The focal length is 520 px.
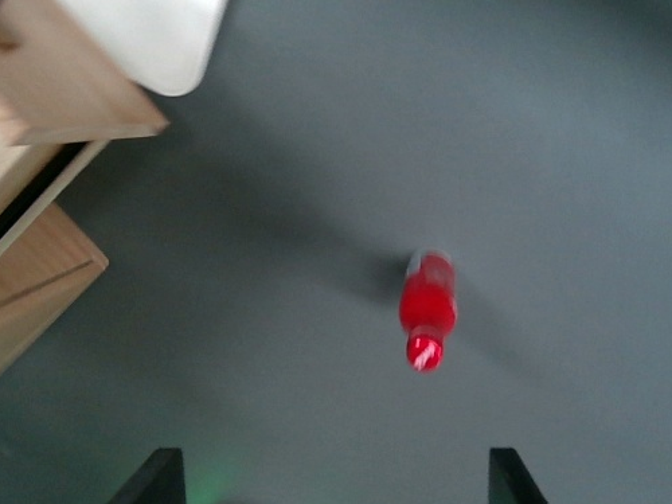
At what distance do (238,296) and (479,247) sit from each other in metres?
0.284

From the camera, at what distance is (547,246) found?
0.537 metres

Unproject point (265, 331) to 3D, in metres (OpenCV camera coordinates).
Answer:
(-0.085, 0.097, 0.629)

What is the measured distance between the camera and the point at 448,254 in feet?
1.834

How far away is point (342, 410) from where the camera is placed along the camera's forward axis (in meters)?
0.646

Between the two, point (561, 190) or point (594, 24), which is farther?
point (561, 190)

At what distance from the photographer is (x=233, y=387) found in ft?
2.177

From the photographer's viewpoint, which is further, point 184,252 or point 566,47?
point 184,252

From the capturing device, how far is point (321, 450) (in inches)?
26.40

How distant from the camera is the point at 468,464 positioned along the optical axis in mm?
639

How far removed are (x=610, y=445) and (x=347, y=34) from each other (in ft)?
1.822

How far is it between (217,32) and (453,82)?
240 millimetres

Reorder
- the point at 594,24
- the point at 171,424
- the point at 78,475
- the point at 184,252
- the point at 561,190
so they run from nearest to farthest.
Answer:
the point at 594,24
the point at 561,190
the point at 184,252
the point at 171,424
the point at 78,475

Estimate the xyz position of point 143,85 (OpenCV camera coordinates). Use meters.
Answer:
(-0.201, -0.174, 0.561)

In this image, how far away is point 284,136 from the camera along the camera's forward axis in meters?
0.553

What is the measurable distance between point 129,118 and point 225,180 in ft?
0.722

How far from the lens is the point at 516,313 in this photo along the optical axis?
0.566 metres

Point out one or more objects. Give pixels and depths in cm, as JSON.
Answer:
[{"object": "red bottle", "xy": [426, 309], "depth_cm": 43.4}, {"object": "pulled-out drawer", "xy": [35, 77], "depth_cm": 29.8}, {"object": "cabinet", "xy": [8, 307], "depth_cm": 49.3}]
